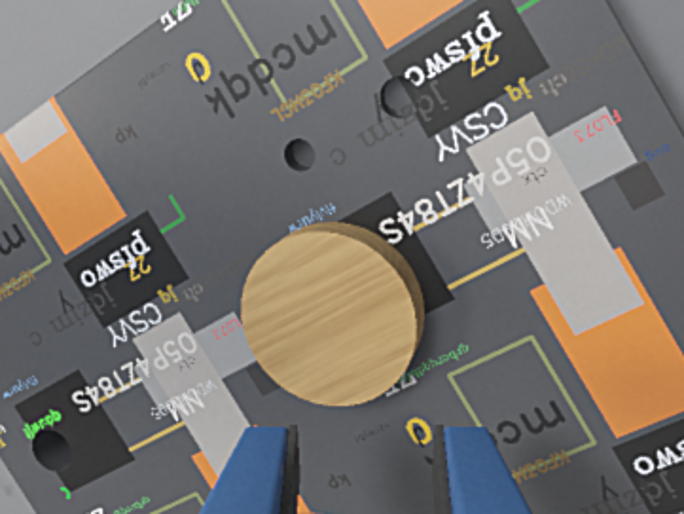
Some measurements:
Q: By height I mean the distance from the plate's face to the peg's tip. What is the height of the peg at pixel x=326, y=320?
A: 0.7 cm.
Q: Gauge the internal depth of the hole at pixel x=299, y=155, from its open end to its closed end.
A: 0.5 cm.
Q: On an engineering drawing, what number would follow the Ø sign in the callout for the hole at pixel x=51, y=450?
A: 1.1 cm.
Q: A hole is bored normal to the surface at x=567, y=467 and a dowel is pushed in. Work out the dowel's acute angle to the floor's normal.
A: 0°.
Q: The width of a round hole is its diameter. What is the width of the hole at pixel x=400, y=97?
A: 0.8 cm.
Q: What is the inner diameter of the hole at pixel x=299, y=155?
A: 0.6 cm.
